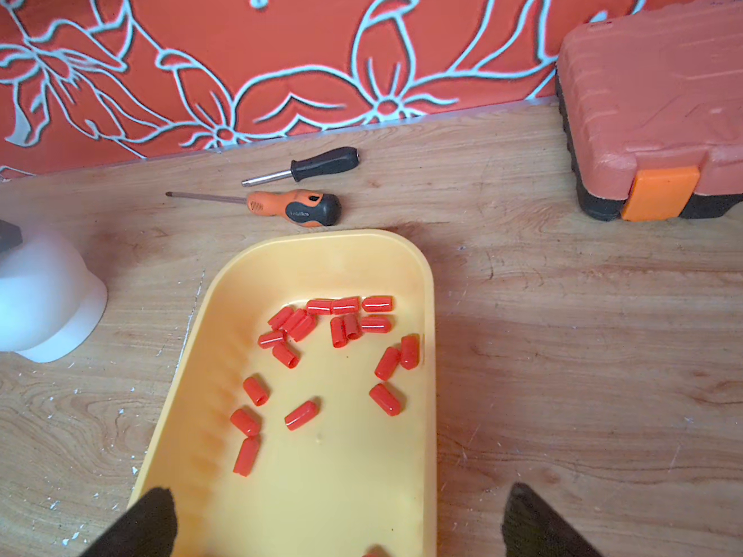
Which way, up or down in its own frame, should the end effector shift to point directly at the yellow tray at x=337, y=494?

Down

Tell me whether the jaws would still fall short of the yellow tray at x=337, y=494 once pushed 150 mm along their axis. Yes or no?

No

